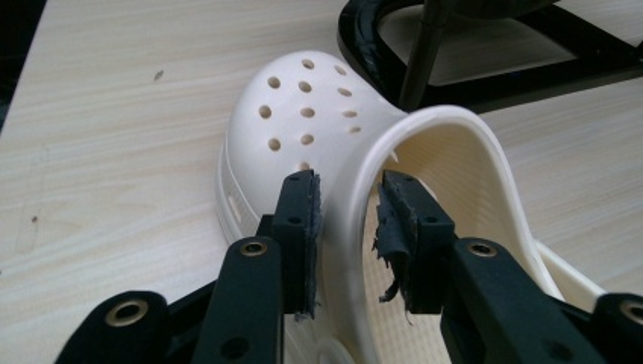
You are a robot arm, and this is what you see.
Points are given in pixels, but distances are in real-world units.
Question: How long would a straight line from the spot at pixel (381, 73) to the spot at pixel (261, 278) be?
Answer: 0.249 m.

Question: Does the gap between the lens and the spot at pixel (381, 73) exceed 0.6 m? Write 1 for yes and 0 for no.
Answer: 0

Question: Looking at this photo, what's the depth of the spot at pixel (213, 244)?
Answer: 0.186 m.

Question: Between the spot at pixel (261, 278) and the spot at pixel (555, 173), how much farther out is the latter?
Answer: 0.169 m.

